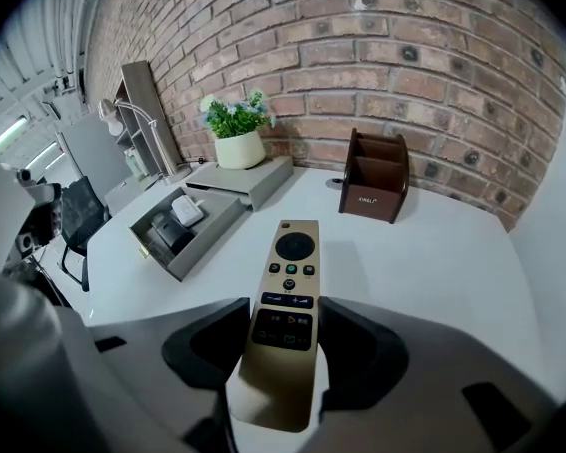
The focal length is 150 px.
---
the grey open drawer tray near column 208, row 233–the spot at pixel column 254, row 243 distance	3.1 inches.
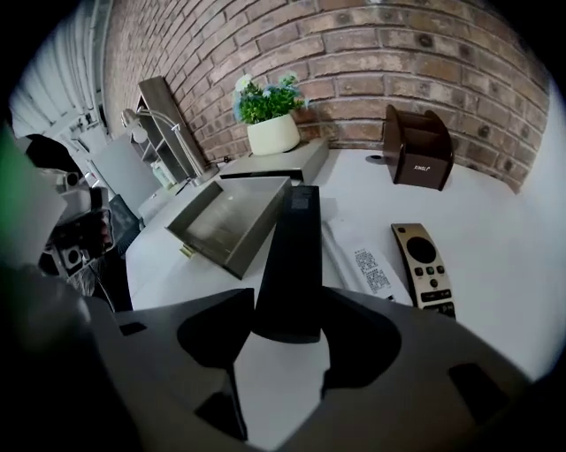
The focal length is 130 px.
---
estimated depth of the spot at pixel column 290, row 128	10.5 inches.
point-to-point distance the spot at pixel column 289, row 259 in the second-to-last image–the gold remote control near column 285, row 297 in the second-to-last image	1.1 inches.
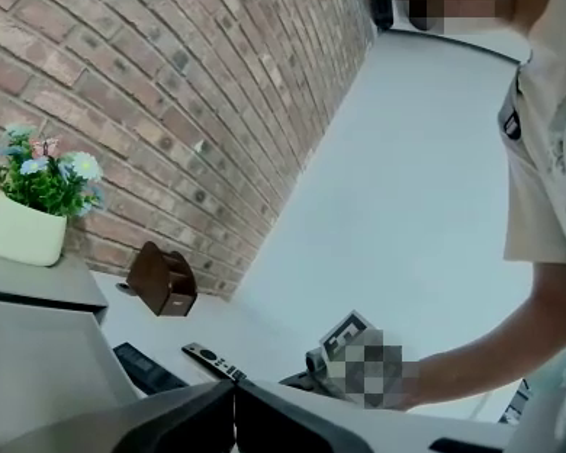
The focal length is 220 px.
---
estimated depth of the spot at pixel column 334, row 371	7.0 inches.
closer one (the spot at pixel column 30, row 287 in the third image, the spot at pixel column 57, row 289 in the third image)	The spot at pixel column 30, row 287 in the third image.
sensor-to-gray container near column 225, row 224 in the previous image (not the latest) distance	9.5 inches.
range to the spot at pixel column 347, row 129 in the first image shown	12.1 inches.
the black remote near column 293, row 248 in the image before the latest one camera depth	4.4 inches.
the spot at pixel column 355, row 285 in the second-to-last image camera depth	4.3 inches.
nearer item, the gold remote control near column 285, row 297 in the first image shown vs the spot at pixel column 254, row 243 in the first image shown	The gold remote control near column 285, row 297 in the first image shown.
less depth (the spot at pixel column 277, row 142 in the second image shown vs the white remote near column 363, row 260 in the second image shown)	The white remote near column 363, row 260 in the second image shown.
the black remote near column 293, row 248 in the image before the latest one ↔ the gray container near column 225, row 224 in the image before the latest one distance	7.0 inches.
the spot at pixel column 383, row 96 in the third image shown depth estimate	43.6 inches.
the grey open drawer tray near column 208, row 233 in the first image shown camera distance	9.3 inches.
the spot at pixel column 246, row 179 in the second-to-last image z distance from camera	10.9 inches.
